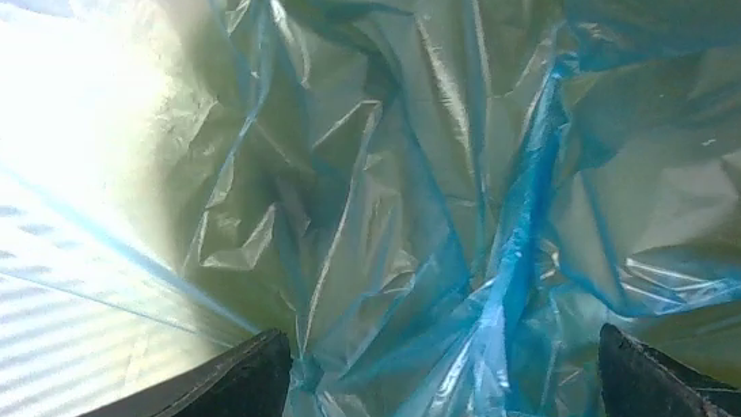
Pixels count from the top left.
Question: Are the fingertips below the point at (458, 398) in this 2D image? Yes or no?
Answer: No.

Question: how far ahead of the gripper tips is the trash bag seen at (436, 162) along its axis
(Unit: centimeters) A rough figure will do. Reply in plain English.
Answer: Depth-wise, along the approach, the trash bag seen at (436, 162) lies in front of the fingers by 5cm.

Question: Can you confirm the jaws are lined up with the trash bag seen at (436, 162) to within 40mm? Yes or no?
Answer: yes

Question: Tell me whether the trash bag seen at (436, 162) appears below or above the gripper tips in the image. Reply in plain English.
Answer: In the image, the trash bag seen at (436, 162) is above the gripper tips.

